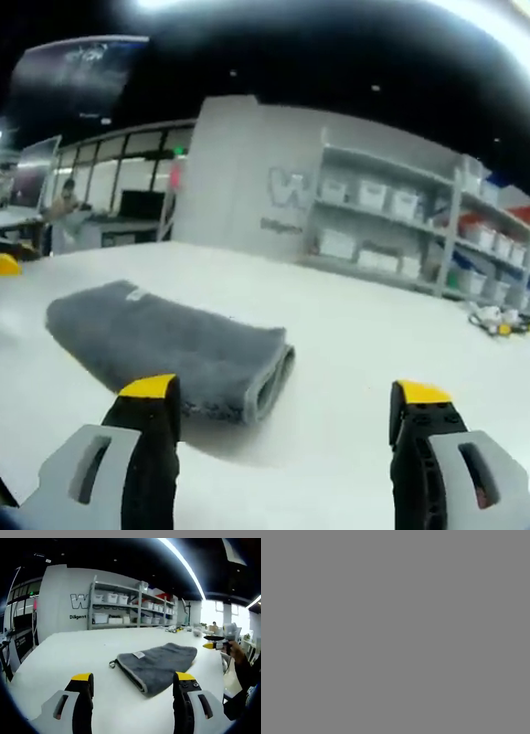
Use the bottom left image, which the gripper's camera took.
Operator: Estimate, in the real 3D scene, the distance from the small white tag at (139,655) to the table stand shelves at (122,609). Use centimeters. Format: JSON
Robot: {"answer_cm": 290.2}
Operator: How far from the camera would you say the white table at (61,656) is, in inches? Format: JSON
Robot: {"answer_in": 11.0}
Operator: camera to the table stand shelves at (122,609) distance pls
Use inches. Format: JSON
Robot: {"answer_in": 118.3}
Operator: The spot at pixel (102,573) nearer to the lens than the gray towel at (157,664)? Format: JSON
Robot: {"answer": false}
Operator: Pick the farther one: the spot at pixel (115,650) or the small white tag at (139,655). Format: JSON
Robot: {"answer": "spot at pixel (115,650)"}
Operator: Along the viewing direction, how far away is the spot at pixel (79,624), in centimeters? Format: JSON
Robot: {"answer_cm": 219.0}
